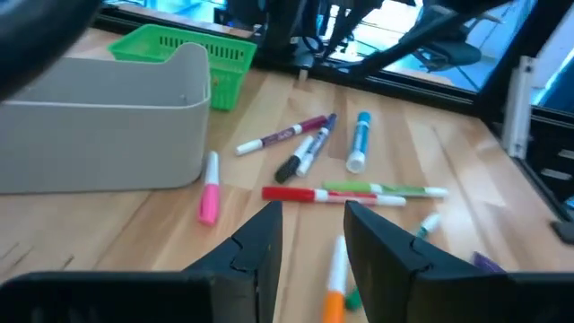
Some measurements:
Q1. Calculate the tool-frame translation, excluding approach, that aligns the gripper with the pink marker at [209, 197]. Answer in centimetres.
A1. 7.4 to the left; 4.9 down

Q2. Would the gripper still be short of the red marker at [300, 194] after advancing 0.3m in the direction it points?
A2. No.

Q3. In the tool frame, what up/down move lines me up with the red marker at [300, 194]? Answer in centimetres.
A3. 5.7 down

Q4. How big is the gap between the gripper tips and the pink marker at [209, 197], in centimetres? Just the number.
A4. 14.2

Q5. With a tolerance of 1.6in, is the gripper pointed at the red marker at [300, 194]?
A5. No.

